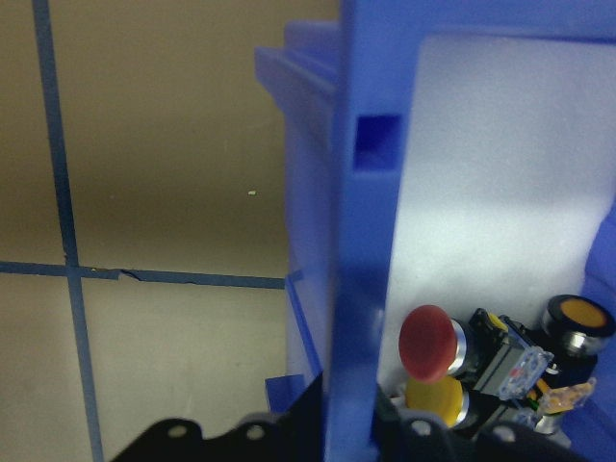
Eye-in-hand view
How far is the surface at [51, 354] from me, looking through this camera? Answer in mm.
379 mm
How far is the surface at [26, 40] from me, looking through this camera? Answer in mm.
284 mm
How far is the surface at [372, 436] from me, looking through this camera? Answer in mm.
120 mm
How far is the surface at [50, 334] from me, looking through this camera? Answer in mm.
371 mm
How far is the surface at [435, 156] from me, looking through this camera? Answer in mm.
247 mm
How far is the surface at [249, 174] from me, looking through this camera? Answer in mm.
328 mm
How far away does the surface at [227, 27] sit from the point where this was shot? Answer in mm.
289 mm
